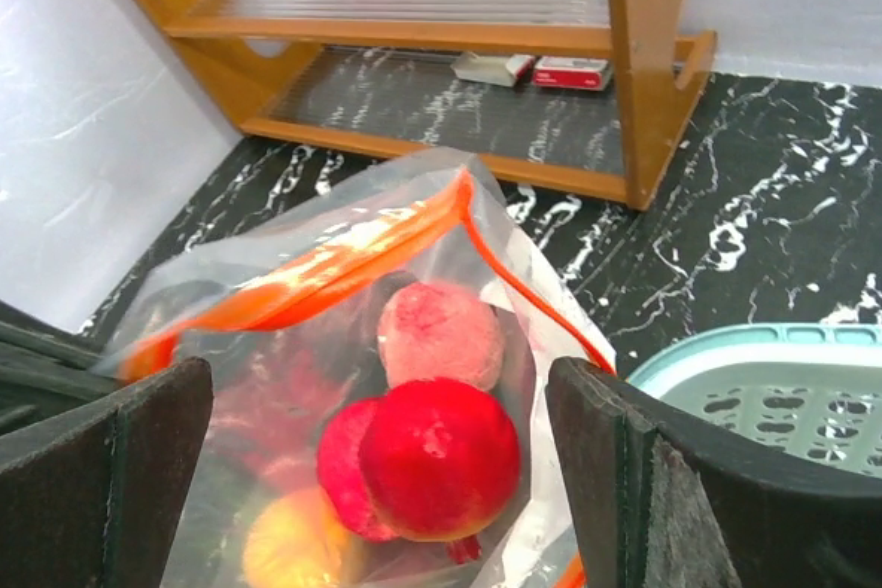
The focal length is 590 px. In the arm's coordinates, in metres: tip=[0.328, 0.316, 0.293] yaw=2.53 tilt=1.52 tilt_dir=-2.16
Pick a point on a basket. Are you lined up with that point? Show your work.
Basket: at (800, 389)
Spot straight below the gripper: (558, 573)
Gap right in the image: about 0.122 m
Gap up in the image: about 0.027 m
Image right, in the arm's axes = (cos(yaw), sin(yaw)) = (cos(2.53), sin(2.53)) = (-0.819, 0.574)
Image up, in the arm's axes = (-sin(yaw), cos(yaw)) = (-0.574, -0.819)
Move = gap right * image right + gap up * image up = 0.122 * (-0.819, 0.574) + 0.027 * (-0.574, -0.819) = (-0.115, 0.048) m
New position = tip + move = (0.328, 0.316) + (-0.115, 0.048) = (0.213, 0.364) m
Distance to move = sqrt((-0.115)^2 + 0.048^2) = 0.125 m
Lined up (within 0.02 m)? 0.125 >= 0.02, so no
